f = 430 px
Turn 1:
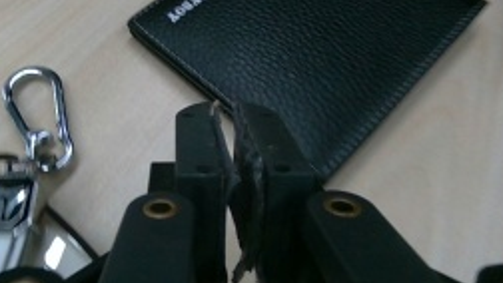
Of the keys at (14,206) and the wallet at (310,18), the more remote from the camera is the wallet.
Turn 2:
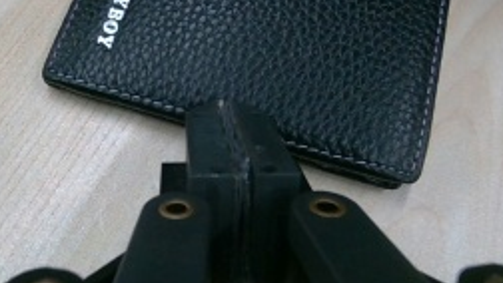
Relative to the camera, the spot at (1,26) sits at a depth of 114 millimeters.
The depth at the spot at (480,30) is 136 millimeters.
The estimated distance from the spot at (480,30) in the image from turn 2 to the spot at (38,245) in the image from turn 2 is 137 millimeters.
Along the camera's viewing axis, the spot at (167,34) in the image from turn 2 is 112 millimeters out.
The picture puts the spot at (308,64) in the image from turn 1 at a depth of 161 millimeters.
